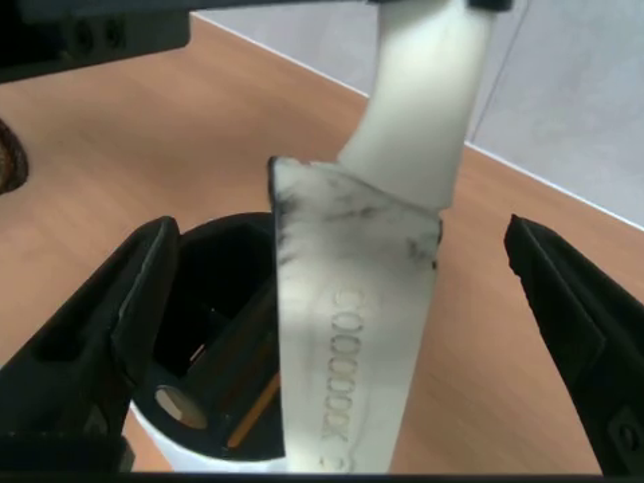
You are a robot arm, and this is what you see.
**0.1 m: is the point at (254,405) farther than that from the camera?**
Yes

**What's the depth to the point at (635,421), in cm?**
7.4 cm

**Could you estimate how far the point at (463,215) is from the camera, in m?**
0.552 m

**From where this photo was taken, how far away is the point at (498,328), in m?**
0.461 m

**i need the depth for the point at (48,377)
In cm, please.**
6.8 cm

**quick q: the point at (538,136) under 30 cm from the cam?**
No

